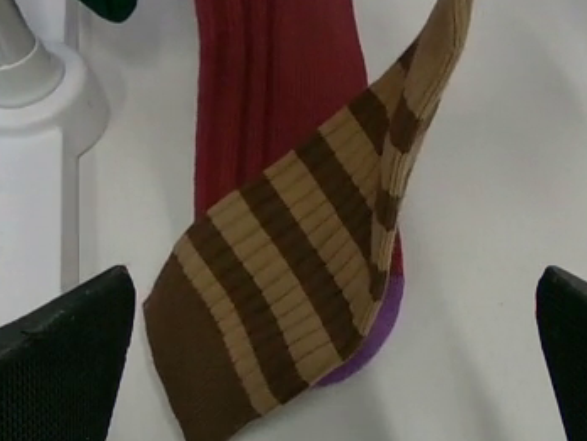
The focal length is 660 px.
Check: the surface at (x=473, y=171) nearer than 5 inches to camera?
no

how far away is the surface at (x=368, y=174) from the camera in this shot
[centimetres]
approximately 21.4 centimetres

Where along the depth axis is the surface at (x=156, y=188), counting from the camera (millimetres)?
approximately 289 millimetres

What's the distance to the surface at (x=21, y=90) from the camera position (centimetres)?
approximately 28.3 centimetres

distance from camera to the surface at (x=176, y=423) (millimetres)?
approximately 229 millimetres

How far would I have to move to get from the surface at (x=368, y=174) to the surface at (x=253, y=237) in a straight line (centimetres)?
approximately 4.5 centimetres

